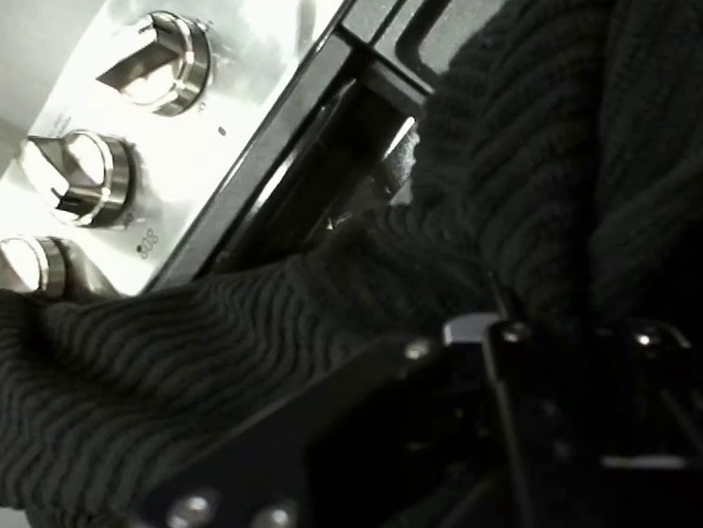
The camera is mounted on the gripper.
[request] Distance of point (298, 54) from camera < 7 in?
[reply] No.
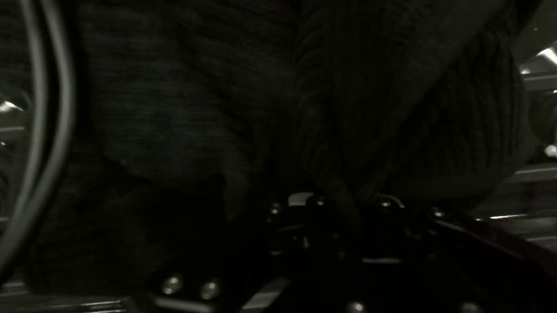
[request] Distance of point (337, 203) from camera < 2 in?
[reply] No.
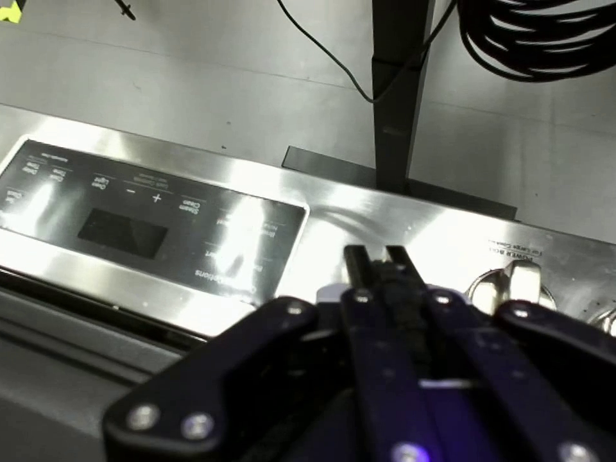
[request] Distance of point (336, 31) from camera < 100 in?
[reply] Yes.
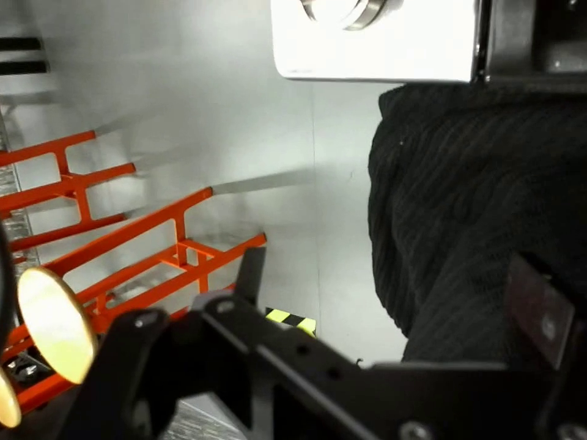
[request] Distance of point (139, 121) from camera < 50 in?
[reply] No.
